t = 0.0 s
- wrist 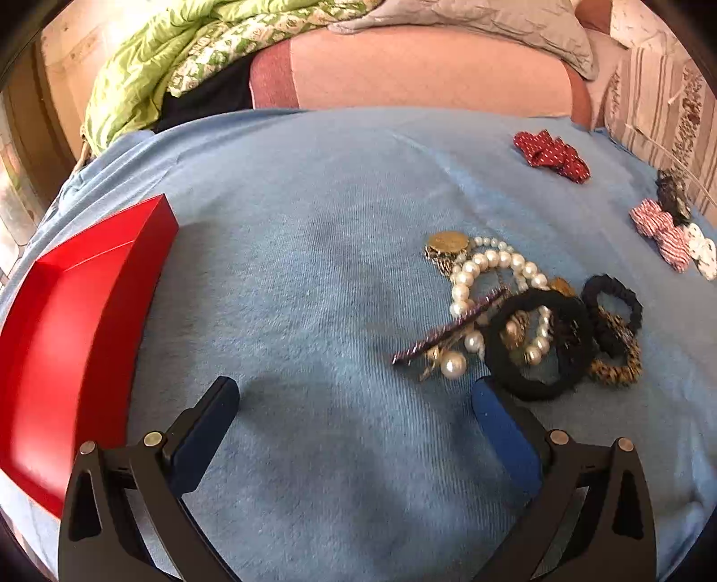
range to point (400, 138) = 277mm.
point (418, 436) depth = 95mm.
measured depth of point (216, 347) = 127mm.
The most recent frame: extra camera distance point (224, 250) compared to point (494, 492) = 98mm.
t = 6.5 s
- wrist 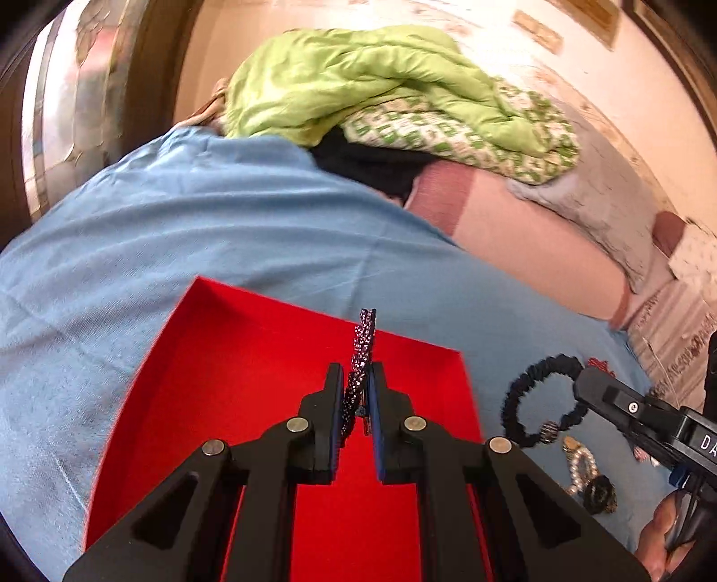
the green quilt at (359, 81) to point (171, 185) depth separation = 137mm.
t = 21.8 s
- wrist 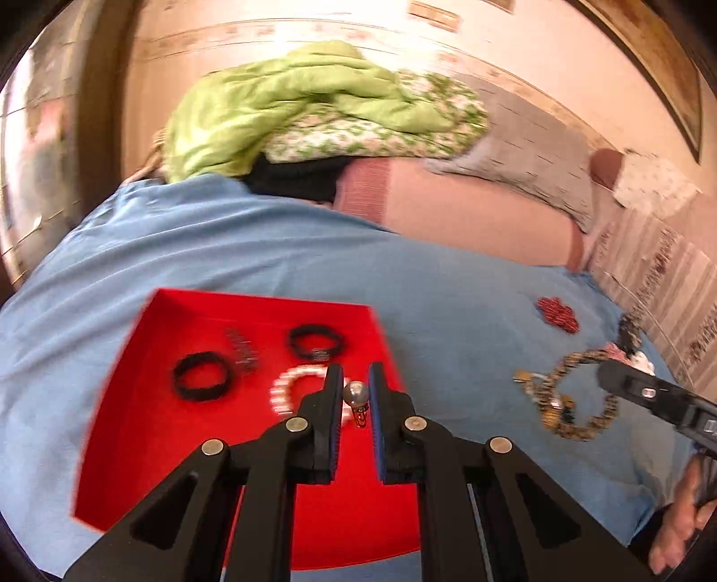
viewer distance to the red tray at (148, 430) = 147mm.
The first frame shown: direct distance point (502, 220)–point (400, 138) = 171mm.
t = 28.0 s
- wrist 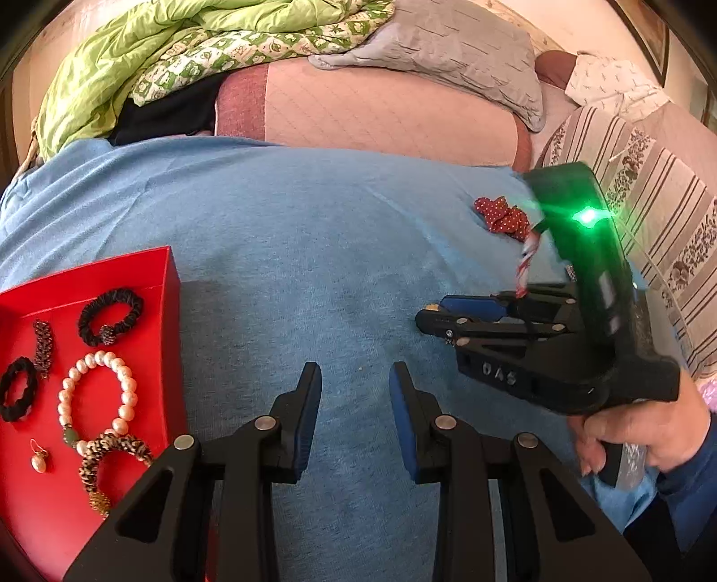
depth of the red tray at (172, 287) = 158mm.
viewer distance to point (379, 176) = 384mm.
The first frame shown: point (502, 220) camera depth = 178mm.
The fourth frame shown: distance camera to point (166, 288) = 141mm.
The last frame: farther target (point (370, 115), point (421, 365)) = Point (370, 115).
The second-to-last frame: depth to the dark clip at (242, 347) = 241mm.
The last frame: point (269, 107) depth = 401mm.
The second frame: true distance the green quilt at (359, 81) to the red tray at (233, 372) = 574mm.
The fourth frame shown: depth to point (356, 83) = 416mm.
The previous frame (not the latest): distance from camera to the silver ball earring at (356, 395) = 112mm.
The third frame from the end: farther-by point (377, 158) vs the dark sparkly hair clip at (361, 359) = 410mm.
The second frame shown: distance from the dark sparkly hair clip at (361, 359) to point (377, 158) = 524mm.
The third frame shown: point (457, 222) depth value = 634mm.
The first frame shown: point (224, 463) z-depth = 90mm.
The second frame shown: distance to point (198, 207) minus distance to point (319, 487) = 141mm.
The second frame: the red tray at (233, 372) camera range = 177mm.
